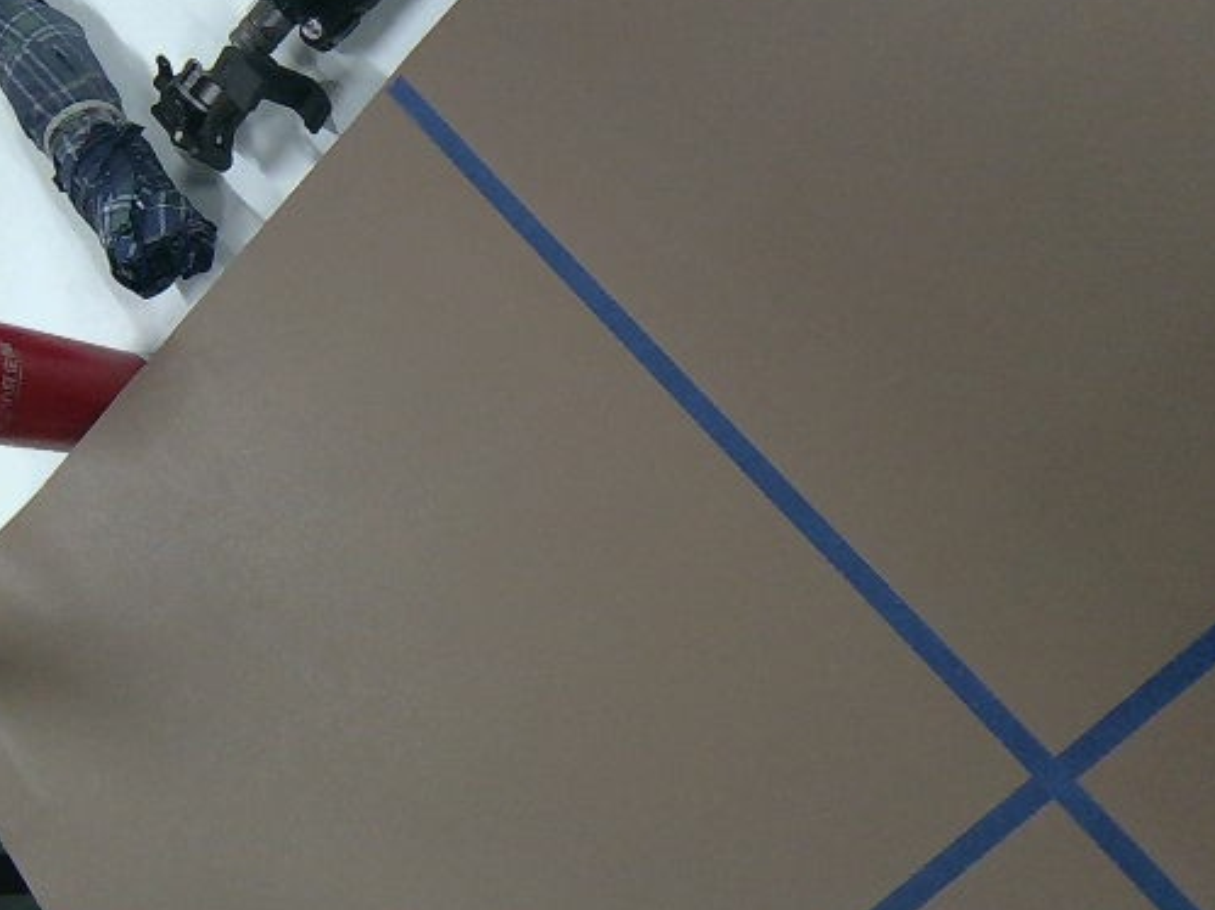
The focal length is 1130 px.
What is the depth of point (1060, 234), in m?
0.414
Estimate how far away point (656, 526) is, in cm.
45.8
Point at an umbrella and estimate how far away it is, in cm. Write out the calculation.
Pixel: (157, 239)
Endpoints: (41, 150), (120, 101)
Size in the image = sqrt((120 - 41)^2 + (150 - 101)^2) = 93 px
Actual size ≈ 5.2 cm
Distance = focal length * actual size / size in the image = 1130 * 5.2 / 93 = 63.2 cm
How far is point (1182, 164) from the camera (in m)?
0.402
